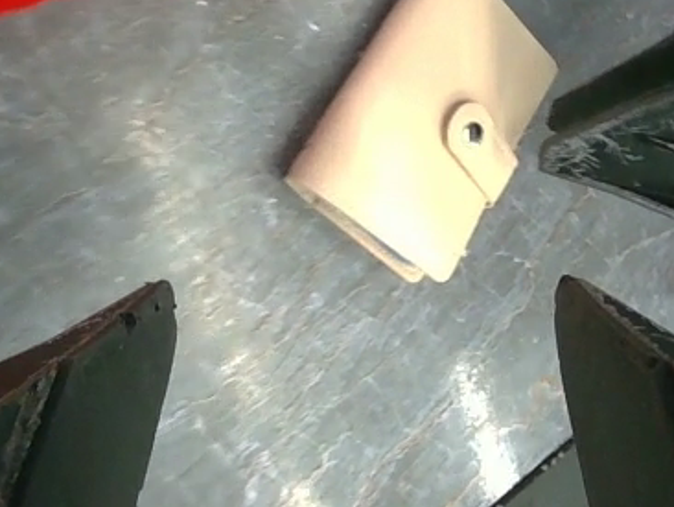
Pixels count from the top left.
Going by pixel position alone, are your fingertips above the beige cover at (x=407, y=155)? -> No.
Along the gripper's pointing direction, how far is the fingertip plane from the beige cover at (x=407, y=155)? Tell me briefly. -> Around 0.101 metres to go.
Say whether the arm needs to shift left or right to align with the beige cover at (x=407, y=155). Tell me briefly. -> Right, that's it.
